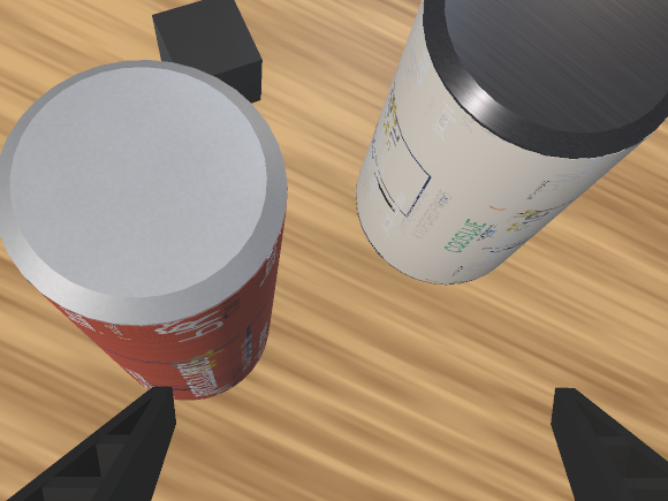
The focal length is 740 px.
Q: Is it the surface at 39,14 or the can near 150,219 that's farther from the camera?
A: surface at 39,14
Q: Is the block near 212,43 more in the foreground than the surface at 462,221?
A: no
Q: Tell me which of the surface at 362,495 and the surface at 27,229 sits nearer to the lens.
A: surface at 27,229
